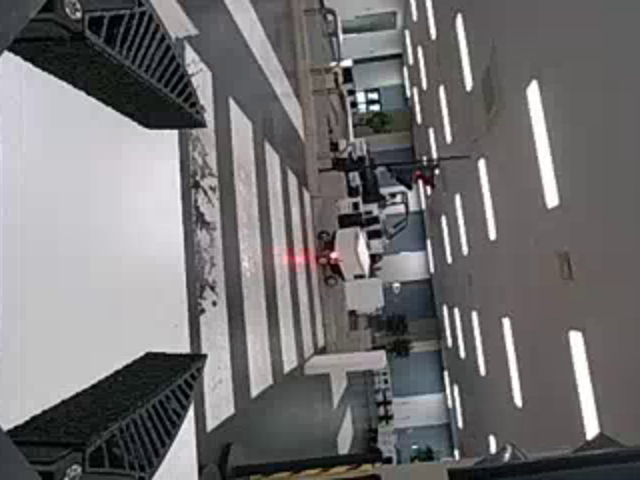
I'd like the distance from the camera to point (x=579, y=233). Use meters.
3.476 m
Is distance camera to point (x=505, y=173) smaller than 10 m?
Yes
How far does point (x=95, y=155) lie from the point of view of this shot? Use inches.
19.6 in
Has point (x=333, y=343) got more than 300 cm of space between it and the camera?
Yes
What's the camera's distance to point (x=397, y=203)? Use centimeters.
1242.7 cm
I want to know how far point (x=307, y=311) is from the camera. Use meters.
5.376 m
